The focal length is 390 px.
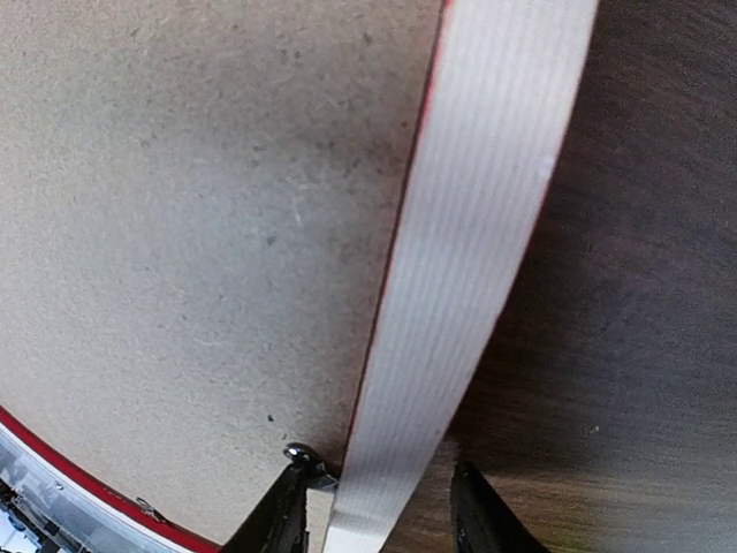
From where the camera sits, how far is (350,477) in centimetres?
8.5

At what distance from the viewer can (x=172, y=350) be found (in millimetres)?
88

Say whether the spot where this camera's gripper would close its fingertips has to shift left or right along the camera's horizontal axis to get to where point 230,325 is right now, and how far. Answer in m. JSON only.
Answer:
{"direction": "left", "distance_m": 0.032}

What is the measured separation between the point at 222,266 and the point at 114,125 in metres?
0.037

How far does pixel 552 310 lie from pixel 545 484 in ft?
0.202

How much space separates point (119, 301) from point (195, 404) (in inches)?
1.40

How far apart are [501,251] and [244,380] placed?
66 millimetres

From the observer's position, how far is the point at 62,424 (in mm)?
141

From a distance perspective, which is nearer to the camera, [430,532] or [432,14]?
[432,14]

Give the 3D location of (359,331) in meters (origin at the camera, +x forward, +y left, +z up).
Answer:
(0.073, 0.003, -0.011)

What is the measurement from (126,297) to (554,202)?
9.5 centimetres

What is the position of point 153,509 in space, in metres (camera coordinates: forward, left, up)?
(0.161, 0.119, -0.128)

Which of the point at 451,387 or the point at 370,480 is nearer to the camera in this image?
the point at 451,387

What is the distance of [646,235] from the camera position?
0.058 metres

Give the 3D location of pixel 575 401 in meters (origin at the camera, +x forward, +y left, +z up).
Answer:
(0.078, -0.046, -0.029)

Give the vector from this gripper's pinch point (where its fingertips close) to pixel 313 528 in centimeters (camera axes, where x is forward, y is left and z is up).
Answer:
(3.0, 2.4, -3.9)

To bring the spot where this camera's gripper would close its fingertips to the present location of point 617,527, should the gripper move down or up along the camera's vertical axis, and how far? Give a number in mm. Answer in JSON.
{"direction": "down", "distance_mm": 37}

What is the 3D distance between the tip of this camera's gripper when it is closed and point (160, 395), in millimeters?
68

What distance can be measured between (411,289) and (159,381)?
8.2cm

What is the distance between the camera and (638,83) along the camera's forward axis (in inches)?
1.86

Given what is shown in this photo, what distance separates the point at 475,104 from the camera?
4.2 cm

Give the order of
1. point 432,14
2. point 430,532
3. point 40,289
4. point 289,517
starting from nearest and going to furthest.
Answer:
point 432,14 < point 289,517 < point 40,289 < point 430,532

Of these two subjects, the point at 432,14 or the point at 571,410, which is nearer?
the point at 432,14

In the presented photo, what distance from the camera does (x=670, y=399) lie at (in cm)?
7.3

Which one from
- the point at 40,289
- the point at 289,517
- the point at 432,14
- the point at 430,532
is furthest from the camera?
the point at 430,532

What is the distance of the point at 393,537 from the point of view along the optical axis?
123 millimetres

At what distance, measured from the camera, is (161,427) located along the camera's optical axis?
109 mm
